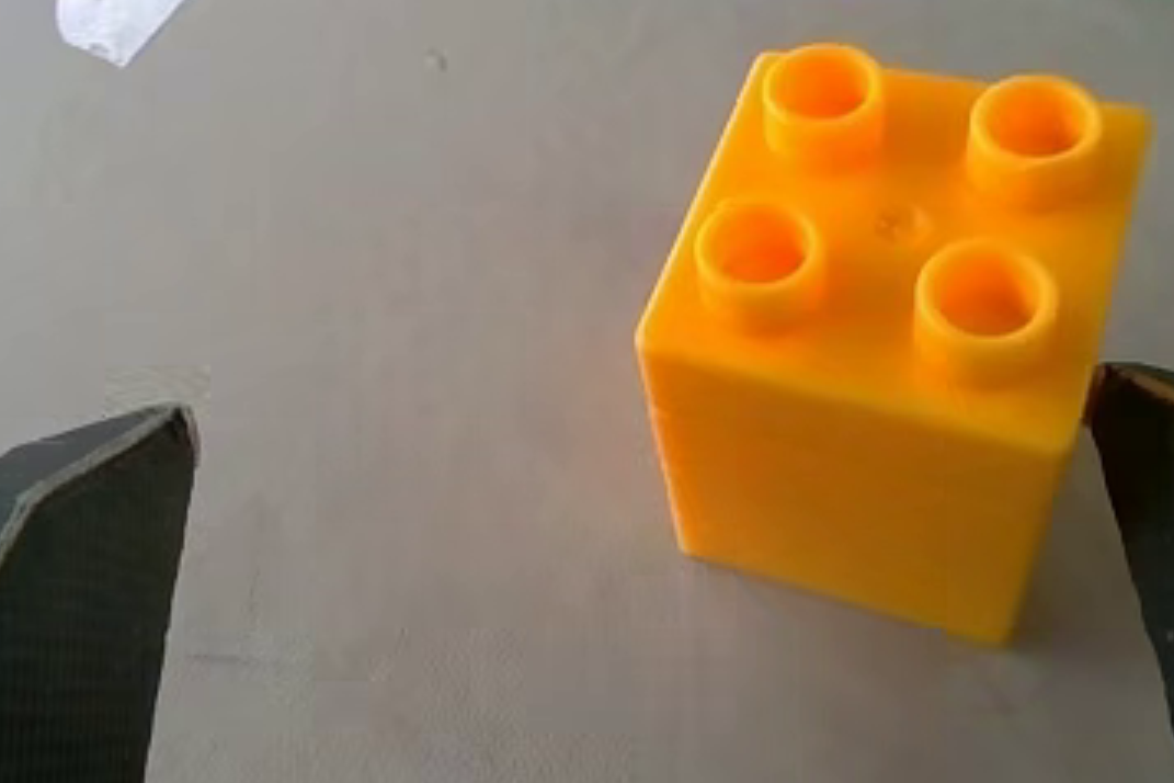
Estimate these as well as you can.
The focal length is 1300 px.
At full length, the yellow cube measures close to 4.5 cm.
Looking through the camera, the yellow cube is about 9.3 cm away.
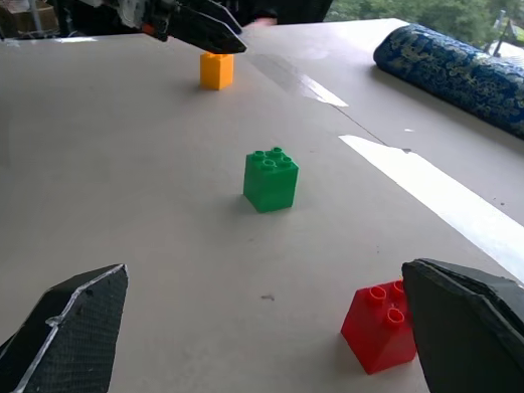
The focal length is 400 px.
Looking through the camera, the green cube @ column 271, row 171 is about 28.9 cm away.
